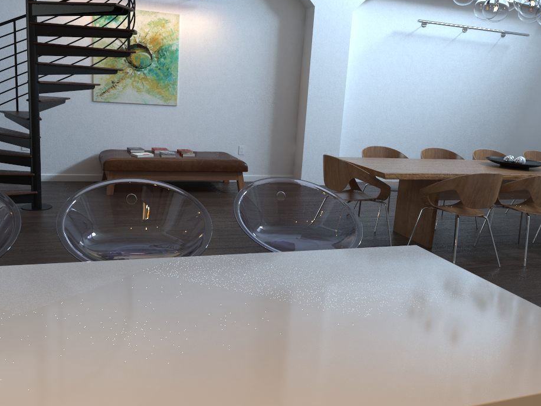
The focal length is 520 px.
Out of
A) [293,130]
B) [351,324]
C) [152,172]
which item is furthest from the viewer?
[293,130]

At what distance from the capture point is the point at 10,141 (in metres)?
5.48

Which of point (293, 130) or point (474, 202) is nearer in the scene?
point (474, 202)

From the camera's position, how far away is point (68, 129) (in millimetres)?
6813

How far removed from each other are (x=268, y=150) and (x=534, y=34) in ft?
17.2

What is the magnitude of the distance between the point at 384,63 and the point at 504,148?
9.73 feet

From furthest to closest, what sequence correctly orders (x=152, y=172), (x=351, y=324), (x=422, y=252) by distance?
(x=152, y=172)
(x=422, y=252)
(x=351, y=324)

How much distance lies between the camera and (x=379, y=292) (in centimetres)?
146

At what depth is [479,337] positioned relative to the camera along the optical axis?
122 centimetres

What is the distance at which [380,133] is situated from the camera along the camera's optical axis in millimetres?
8430

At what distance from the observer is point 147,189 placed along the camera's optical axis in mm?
2040

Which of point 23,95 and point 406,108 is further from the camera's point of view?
point 406,108

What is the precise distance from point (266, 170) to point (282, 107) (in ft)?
3.18

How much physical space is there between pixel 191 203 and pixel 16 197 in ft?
13.2

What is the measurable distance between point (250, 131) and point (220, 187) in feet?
3.33

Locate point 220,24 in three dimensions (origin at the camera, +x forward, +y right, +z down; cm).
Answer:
(717, -69, -245)

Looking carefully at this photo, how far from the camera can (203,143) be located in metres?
7.47

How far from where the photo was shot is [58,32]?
5.12m

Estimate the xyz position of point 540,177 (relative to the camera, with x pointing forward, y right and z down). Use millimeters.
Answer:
(4534, 2345, -223)

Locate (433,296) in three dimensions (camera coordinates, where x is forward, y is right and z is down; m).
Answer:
(1.45, 0.45, 0.26)

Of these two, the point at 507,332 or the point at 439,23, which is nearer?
the point at 507,332

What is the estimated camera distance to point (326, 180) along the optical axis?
4863 millimetres

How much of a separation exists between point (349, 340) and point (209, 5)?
6688mm
